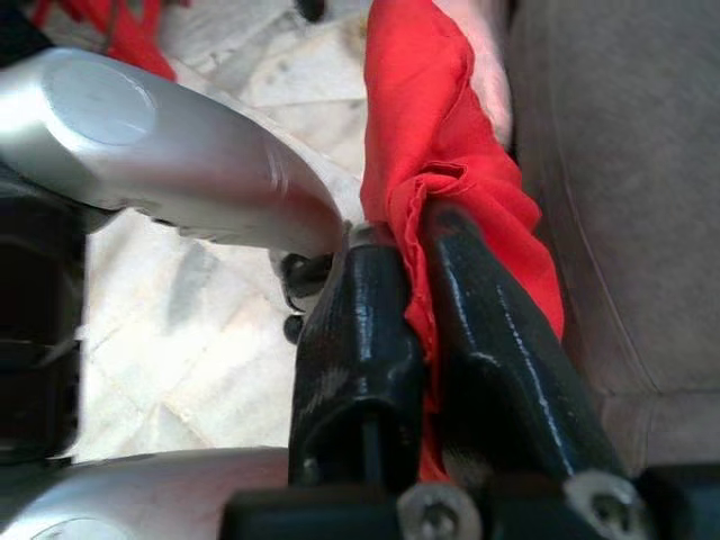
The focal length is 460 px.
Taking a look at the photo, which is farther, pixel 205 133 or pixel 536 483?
pixel 205 133

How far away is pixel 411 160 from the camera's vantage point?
0.091m

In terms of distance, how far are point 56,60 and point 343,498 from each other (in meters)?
0.277

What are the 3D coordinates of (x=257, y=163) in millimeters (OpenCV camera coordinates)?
(-75, -73, 332)

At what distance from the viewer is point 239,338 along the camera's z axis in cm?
93.4

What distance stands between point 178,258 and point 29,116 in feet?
2.841

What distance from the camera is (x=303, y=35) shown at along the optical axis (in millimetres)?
1282

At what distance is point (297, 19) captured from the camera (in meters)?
1.314

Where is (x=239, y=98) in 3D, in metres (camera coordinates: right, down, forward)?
(-0.329, -0.450, 1.243)

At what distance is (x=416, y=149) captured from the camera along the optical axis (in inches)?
3.70

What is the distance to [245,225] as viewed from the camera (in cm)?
35.5

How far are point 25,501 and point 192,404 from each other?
74.2 cm

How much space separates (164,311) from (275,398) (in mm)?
340

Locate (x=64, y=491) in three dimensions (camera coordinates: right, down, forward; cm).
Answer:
(-13.3, 10.2, 20.5)

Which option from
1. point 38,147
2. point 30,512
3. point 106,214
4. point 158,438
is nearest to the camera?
point 30,512

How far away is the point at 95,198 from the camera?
263mm

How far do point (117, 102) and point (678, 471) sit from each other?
29.2cm

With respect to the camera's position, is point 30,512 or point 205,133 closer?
point 30,512

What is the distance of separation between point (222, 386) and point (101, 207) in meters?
0.691

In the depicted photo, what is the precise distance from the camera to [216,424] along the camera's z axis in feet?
2.847

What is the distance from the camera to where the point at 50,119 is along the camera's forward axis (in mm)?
230

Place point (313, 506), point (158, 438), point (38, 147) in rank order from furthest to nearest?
point (158, 438)
point (38, 147)
point (313, 506)

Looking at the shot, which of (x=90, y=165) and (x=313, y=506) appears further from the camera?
(x=90, y=165)
